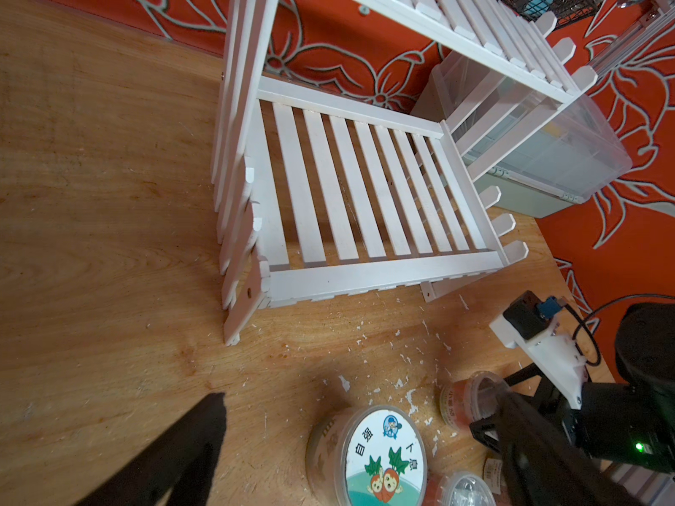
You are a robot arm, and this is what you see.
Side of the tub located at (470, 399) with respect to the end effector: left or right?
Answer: right
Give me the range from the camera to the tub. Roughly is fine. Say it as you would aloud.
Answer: thirteen inches
